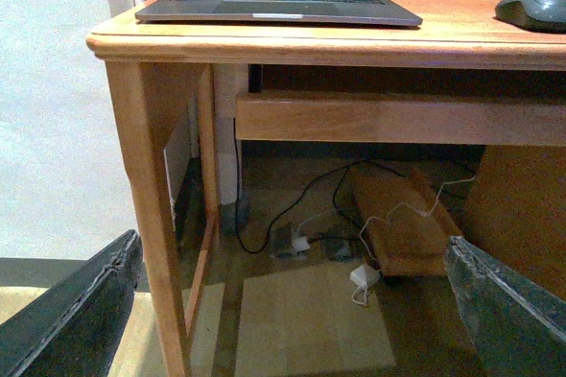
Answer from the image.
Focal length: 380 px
Input: side-to-side offset of the mouse from fingertips
Give it in cm. No need to be exact. Use signs: + is right.
Output: 28
Input: Where along the depth axis is the desk leg located at (151,94), counting from the camera? Give it in cm. No need to be exact.
Output: 42
Input: Sideways distance, fingertips to the desk leg located at (151,94)? Give it in cm. No need to be exact. Use signs: + is right.
Output: -13
Input: The mouse is how far from the camera? Give it in cm. No need to be exact.
Output: 39
